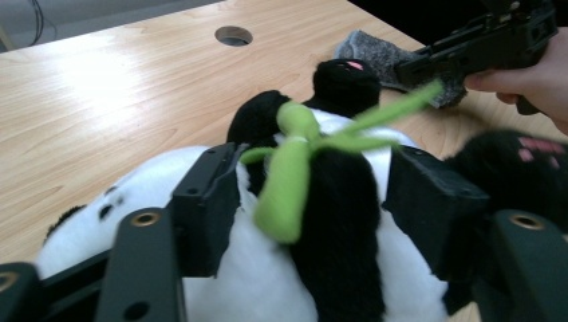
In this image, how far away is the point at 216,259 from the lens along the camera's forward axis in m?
0.077

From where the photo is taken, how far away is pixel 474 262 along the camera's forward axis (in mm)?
69

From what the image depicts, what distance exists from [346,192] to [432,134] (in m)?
0.251

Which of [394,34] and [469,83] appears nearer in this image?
[469,83]

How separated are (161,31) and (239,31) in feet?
0.331

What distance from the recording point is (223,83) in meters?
0.319

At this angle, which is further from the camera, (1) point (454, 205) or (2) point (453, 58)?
(2) point (453, 58)

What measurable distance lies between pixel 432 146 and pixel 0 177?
386 mm

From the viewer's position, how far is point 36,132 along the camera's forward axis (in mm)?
242

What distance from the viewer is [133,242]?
0.060m

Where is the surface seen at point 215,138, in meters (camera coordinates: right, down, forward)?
(-0.064, -0.021, 0.269)

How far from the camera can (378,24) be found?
473 millimetres

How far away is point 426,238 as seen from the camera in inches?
3.06

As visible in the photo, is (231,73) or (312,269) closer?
(312,269)

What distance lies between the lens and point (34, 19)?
1294mm

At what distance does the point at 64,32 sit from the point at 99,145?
148.6 centimetres

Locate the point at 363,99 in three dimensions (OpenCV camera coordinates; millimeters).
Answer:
(49, -38, 178)

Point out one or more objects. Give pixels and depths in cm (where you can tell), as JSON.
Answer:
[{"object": "green ribbon", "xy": [288, 181]}, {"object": "cloth", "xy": [375, 51], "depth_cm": 35.5}, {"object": "plush panda", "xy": [335, 267], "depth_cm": 12.1}]
